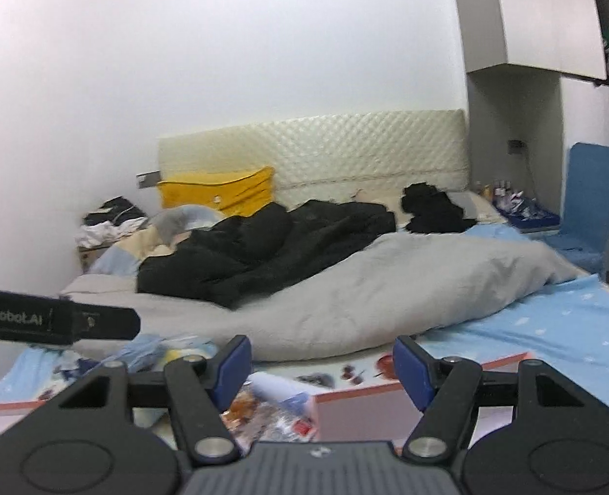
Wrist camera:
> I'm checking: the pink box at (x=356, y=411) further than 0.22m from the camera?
yes
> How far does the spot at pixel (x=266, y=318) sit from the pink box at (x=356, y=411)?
0.33m
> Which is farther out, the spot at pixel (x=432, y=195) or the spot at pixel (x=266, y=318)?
the spot at pixel (x=432, y=195)
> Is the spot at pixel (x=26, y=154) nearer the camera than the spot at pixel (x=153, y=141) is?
yes
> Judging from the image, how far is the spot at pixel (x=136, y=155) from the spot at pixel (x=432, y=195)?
1.74m
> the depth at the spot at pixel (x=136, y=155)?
2.06m
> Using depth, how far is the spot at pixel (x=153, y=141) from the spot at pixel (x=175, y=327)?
1.65m
